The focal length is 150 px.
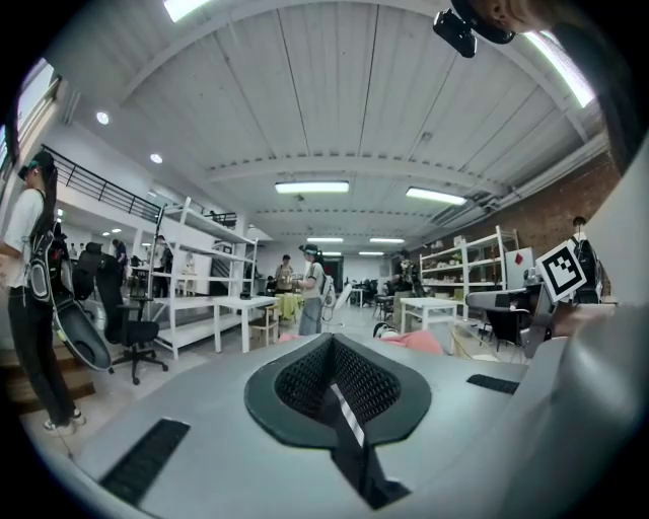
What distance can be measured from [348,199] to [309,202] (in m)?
0.88

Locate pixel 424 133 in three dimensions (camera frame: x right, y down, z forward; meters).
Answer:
(1.200, -1.566, 1.384)

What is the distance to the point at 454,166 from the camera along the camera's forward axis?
1797mm

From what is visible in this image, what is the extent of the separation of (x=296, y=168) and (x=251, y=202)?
1.84 meters

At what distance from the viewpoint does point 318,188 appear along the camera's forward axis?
224.9 centimetres

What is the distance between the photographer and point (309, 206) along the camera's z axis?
140.68 inches

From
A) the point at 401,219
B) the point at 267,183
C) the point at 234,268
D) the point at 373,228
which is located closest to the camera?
the point at 267,183

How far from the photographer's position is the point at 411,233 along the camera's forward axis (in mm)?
4961

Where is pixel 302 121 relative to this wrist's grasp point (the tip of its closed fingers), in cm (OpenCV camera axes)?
(-29.3, -166.1, 129.8)

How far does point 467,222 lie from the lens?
10.815 ft

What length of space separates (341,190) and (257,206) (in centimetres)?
235.3

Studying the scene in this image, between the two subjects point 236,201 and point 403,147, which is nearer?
point 403,147

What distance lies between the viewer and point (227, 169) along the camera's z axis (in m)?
2.10

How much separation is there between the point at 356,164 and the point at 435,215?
295.1cm

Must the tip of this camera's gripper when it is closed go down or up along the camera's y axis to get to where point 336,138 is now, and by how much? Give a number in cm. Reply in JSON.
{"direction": "up", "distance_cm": 161.2}

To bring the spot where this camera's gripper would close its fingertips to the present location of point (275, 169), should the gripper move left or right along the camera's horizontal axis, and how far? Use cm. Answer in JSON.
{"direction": "left", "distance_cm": 78.7}

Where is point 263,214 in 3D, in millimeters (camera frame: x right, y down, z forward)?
(-1771, -1251, 3965)

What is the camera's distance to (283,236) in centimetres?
540.4

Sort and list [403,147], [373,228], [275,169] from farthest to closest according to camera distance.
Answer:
1. [373,228]
2. [275,169]
3. [403,147]

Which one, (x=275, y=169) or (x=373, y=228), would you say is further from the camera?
(x=373, y=228)

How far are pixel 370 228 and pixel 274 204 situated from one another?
3053mm

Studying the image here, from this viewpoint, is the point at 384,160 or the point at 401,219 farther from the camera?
the point at 401,219

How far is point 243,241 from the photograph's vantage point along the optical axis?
3032mm

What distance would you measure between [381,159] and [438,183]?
1.28m

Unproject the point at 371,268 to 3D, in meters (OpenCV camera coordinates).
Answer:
(1.732, 0.336, 5.850)

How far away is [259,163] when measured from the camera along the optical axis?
6.753 feet

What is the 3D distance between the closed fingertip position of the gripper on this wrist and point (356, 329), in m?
3.29
